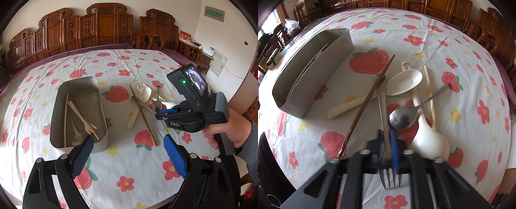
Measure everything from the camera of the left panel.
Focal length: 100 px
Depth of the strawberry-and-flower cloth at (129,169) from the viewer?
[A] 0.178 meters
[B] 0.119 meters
[A]
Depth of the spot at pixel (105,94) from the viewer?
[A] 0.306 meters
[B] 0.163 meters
[A]
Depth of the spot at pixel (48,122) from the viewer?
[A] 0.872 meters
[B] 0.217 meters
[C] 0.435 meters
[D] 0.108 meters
[B]
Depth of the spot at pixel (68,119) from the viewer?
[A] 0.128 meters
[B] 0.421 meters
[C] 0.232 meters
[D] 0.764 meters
[C]
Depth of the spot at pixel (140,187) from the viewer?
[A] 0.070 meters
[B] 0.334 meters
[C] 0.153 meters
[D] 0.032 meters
[C]
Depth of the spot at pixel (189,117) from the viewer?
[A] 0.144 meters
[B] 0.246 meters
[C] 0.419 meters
[A]
